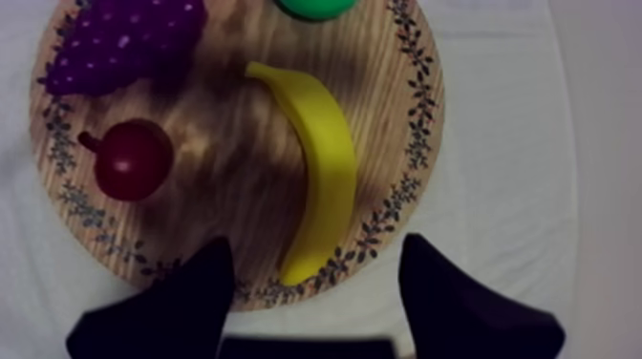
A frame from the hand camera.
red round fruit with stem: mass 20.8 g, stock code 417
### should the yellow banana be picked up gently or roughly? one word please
gently

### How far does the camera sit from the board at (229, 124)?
Approx. 23.7 centimetres.

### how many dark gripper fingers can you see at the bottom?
two fingers

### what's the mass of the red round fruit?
20.8 g

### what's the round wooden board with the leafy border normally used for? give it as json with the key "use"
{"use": "serving food"}

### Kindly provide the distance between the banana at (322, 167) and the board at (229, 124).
Approx. 6.9 centimetres.

